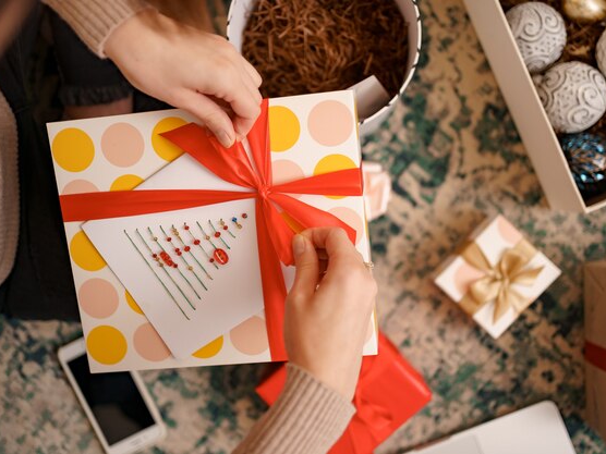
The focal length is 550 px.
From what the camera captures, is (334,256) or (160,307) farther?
(160,307)

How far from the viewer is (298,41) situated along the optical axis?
2.61 ft

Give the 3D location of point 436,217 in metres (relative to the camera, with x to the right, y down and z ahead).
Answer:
(0.22, -0.02, 0.93)

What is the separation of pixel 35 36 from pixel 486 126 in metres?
0.75

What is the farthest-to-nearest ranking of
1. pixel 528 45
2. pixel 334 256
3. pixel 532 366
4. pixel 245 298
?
pixel 532 366 > pixel 528 45 > pixel 245 298 > pixel 334 256

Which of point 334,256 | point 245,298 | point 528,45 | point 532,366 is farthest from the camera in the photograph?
point 532,366

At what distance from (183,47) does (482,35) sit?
57 cm

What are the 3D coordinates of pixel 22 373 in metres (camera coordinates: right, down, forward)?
(-0.47, 0.25, 0.94)

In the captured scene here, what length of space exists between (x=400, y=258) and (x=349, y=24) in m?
0.38

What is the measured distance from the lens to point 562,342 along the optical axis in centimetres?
93

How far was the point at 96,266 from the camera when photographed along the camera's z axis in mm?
650

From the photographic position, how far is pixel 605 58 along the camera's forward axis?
792 millimetres

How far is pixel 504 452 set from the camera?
2.99 ft

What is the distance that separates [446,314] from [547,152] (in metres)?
0.31

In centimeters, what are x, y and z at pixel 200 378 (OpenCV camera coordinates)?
(-17, 26, 94)

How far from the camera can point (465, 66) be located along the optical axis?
3.02 feet

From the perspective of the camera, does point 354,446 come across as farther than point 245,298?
Yes

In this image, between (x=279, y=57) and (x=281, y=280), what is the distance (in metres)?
0.35

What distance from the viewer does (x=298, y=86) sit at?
0.80 meters

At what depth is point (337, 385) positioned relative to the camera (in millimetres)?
510

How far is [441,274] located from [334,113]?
0.36 meters

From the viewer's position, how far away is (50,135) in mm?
635

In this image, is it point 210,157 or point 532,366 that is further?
point 532,366
